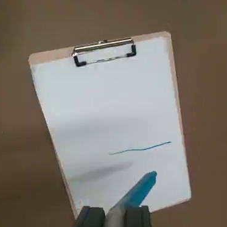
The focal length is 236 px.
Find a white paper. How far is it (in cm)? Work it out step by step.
Location: (104, 117)
Opposite edges: (51, 137), (181, 118)
Size in the image = √((181 - 51)² + (137 - 118)²) = 131 px
Actual size ≈ 22.1 cm
Depth = focal length · actual size / size in the image = 236 · 22.1 / 131 = 39.8 cm
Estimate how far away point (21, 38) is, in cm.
32.8
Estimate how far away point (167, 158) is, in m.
0.43
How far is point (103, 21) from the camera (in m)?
0.35
